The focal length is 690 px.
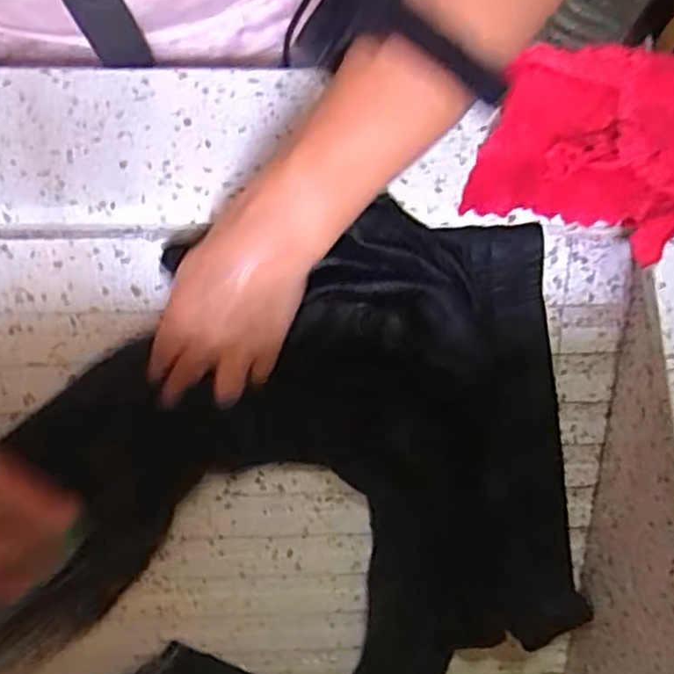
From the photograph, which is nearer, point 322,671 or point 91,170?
point 91,170

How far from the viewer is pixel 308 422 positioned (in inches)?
18.99

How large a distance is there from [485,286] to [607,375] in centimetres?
12.6

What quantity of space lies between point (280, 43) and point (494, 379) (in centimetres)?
29.4

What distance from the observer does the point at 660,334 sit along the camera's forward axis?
0.432 m

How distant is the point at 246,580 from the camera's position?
516 mm

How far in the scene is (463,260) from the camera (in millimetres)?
450

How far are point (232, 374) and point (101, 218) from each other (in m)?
0.129

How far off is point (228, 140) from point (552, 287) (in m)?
0.236

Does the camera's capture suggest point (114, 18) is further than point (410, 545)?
No

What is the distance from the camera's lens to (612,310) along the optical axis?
0.492m

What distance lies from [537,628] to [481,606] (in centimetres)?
4.4

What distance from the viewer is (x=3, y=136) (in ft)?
1.463

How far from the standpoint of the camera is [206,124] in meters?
0.459

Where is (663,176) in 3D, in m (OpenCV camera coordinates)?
(0.198, -0.096, 0.443)

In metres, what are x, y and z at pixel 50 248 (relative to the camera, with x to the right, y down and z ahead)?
(-0.188, -0.057, 0.450)

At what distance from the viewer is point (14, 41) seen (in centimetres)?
49.4

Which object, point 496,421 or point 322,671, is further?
point 322,671

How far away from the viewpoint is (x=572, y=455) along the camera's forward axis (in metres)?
0.509

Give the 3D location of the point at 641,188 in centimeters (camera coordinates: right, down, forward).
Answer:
(18.7, -9.0, 44.7)

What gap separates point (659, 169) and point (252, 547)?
376 mm
